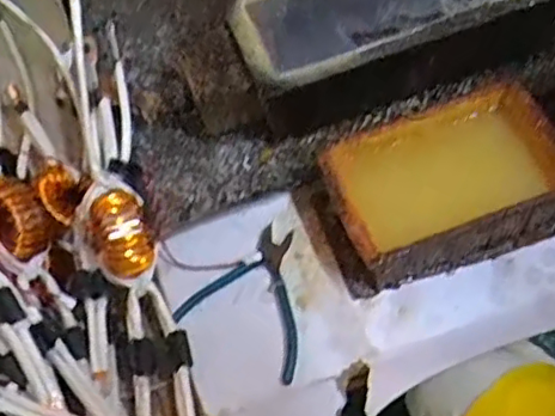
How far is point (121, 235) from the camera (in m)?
0.592
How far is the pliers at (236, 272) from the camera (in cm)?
64.1
